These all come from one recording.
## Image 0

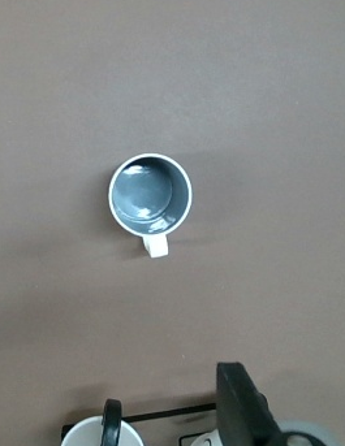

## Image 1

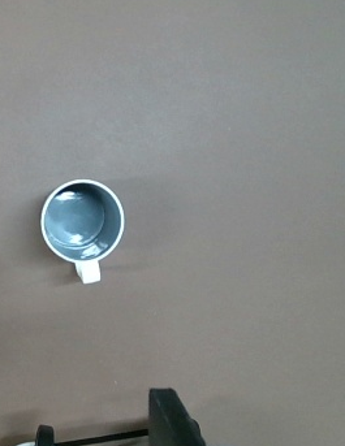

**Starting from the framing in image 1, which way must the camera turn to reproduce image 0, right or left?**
Left.

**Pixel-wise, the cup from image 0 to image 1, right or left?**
Left.

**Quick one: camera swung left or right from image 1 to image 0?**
Left.

